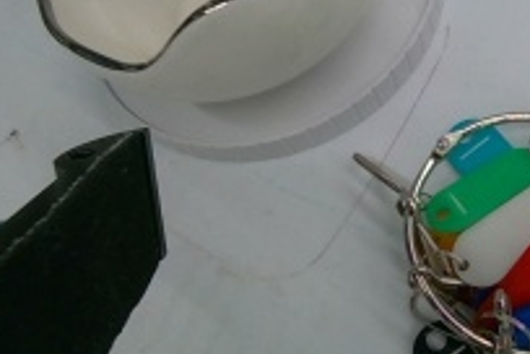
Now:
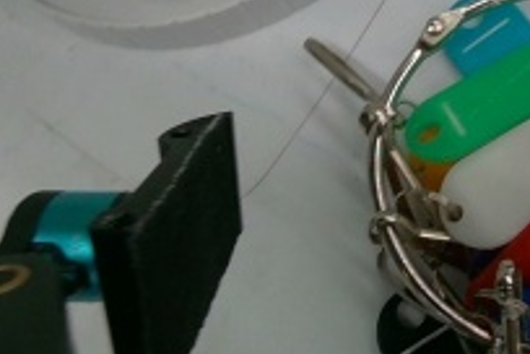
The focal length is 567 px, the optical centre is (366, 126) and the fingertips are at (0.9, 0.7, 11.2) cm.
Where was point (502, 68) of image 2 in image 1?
[488, 169]
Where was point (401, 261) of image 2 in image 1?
[430, 297]
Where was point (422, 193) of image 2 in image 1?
[440, 253]
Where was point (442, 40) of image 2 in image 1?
[448, 152]
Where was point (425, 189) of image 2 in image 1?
[442, 250]
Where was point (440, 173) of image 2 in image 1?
[451, 239]
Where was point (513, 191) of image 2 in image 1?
[500, 247]
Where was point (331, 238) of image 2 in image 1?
[376, 291]
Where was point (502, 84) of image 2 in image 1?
[489, 180]
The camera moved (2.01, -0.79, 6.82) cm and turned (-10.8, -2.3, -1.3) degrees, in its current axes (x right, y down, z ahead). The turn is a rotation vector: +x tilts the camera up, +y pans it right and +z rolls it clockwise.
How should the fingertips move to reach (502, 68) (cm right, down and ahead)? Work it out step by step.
Match in image 1: (488, 169)
Lens distortion: small
Without the rotation = (488, 169) rotated by (10.8, 2.3, 1.3) degrees = (513, 65)
Disparity in x = 513 - 502 = 11 px
Pixels from centre = 513 - 366 = 147 px
Depth = (focal length * move right - pixels from centre * move ahead) / disparity = (567 * 2.01 - 147 * 6.82) / 11 = (1139.67 - 1002.54) / 11 = 137.13 / 11 = 12.5 cm
Right of the camera = (x - centre x) * depth / focal length = (502 - 366) * 12.5 / 567 = 3.0 cm
Down from the camera = (y - centre y) * depth / focal length = (68 - 126) * 12.5 / 567 = -1.3 cm
From the fingertips = (right, down, depth) - fingertips = (3.0, -1.3, 12.5) - (0.9, 0.7, 11.2) = (2.1, -2.0, 1.3) cm
Is that point where the fingertips would close? no
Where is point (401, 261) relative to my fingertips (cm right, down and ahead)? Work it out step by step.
Match in image 1: (430, 297)
Lens distortion: small
Without the rotation = (430, 297) rotated by (10.8, 2.3, 1.3) degrees = (448, 188)
Disparity in y = 188 - 261 = -73 px
Pixels from centre = 188 - 126 = 62 px
Depth = (focal length * move down - pixels from centre * move ahead) / disparity = (567 * (-0.79) - 62 * 6.82) / (-73) = (-447.93 - 422.84) / (-73) = -870.77 / (-73) = 11.9 cm
Right of the camera = (x - centre x) * depth / focal length = (401 - 366) * 11.9 / 567 = 0.7 cm
Down from the camera = (y - centre y) * depth / focal length = (261 - 126) * 11.9 / 567 = 2.8 cm
From the fingertips = (right, down, depth) - fingertips = (0.7, 2.8, 11.9) - (0.9, 0.7, 11.2) = (-0.2, 2.1, 0.7) cm
Is that point where the fingertips would close? no
